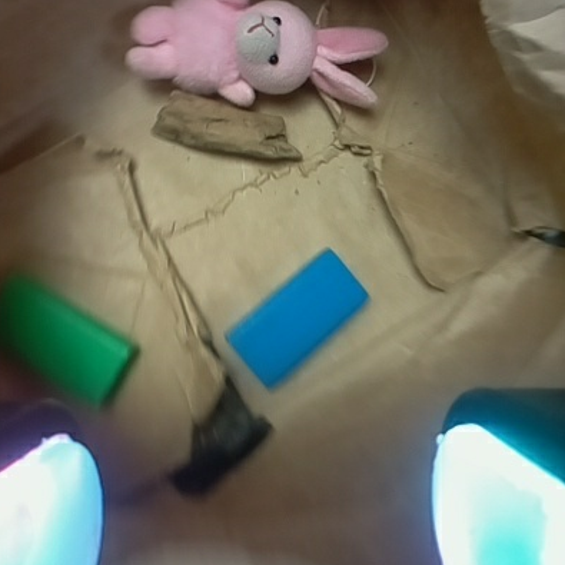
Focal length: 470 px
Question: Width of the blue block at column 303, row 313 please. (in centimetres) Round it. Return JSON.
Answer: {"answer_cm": 3}

